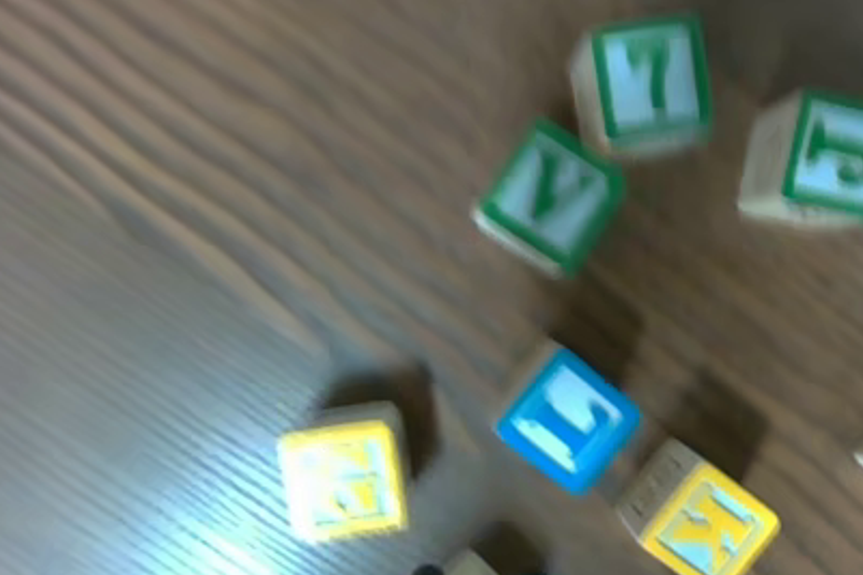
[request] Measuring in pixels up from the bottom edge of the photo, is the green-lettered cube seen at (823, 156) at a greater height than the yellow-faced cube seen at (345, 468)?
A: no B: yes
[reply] B: yes
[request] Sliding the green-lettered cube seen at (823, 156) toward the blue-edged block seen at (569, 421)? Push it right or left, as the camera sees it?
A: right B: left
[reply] B: left
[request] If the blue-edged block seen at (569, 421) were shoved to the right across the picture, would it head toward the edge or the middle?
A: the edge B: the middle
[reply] A: the edge
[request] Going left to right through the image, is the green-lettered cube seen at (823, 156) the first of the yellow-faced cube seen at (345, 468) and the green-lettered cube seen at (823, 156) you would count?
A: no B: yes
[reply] A: no
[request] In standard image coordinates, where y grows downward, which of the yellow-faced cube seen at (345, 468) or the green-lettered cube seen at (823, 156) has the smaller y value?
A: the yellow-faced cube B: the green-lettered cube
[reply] B: the green-lettered cube
